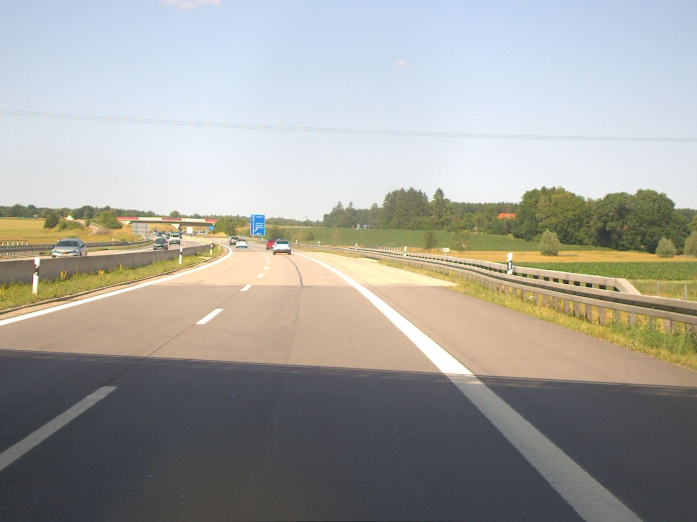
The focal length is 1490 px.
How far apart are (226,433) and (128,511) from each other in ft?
11.2

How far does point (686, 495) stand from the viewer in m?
9.09

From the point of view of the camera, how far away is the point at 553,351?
20776 mm

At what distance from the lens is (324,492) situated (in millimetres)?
9039

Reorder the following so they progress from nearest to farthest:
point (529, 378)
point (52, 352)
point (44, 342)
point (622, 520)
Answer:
point (622, 520) → point (529, 378) → point (52, 352) → point (44, 342)

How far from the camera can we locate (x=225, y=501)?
869 cm

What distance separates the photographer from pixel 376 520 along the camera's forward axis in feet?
26.9

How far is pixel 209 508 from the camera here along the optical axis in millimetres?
8545

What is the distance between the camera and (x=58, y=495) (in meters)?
8.99

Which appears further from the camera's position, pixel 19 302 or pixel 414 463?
pixel 19 302

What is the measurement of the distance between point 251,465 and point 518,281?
97.9 ft

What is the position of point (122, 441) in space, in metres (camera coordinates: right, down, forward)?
(-1.71, 1.36, 11.26)

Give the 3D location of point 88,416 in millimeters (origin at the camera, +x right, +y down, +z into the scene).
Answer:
(-2253, 1337, 12913)

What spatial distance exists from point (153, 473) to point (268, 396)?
4.89m

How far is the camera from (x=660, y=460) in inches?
412

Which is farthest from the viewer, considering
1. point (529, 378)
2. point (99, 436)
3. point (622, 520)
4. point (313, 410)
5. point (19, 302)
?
point (19, 302)

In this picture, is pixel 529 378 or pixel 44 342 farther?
pixel 44 342

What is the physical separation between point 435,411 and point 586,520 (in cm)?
545

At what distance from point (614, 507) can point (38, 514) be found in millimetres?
3243

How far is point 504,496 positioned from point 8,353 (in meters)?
12.1

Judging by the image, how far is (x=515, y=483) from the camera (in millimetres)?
9500

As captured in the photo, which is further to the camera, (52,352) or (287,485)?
(52,352)

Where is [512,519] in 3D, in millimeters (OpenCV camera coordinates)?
(902, 1413, 8217)
